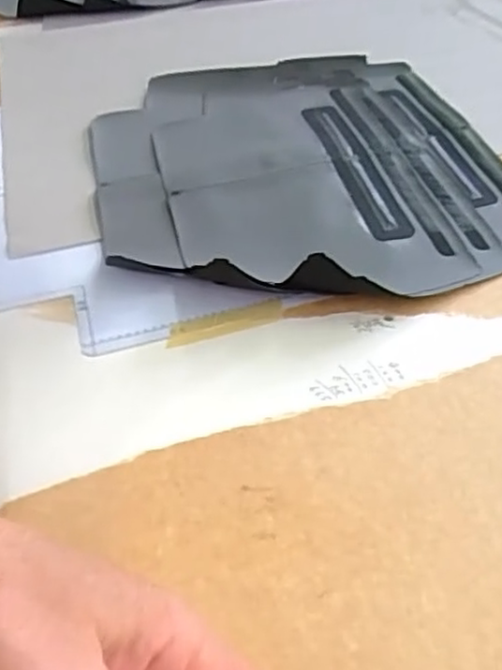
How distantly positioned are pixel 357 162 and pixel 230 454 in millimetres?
250

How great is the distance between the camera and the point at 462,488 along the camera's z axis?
316 mm

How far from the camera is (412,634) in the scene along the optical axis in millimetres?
275

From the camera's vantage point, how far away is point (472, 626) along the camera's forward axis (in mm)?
274

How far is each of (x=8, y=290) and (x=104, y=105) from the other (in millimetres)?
216

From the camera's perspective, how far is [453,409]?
34.6 cm

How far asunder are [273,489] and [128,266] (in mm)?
173

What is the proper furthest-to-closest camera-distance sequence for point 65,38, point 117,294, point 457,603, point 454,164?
1. point 65,38
2. point 454,164
3. point 117,294
4. point 457,603

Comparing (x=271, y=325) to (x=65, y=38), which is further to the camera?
(x=65, y=38)

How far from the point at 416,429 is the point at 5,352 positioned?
23.0 cm

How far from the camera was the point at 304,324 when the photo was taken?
1.304 feet

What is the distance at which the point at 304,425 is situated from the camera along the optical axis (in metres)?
0.347

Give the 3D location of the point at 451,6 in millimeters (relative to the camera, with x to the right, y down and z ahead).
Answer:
(212, -348, 690)

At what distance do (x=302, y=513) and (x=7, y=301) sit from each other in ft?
0.740

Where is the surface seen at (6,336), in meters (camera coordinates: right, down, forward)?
(-0.139, 0.000, 0.409)

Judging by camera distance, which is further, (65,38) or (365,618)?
(65,38)

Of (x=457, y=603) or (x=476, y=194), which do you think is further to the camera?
(x=476, y=194)

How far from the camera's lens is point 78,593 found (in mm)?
214

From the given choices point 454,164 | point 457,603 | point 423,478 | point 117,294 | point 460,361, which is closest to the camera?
point 457,603

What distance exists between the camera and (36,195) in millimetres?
505

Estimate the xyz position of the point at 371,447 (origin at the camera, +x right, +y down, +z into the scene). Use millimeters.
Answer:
(58, 54, 334)

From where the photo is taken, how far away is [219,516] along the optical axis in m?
0.319

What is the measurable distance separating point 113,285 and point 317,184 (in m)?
0.158
